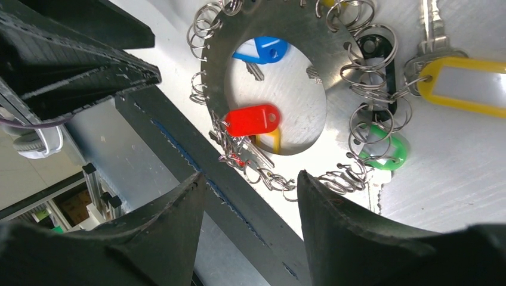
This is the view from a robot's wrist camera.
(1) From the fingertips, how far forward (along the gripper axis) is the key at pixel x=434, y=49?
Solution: around 1.1 inches
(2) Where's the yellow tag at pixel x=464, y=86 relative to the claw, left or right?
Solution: right
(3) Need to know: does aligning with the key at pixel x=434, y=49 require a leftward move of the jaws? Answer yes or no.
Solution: no
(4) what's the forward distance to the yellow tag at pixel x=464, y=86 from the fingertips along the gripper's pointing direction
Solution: around 0.5 inches
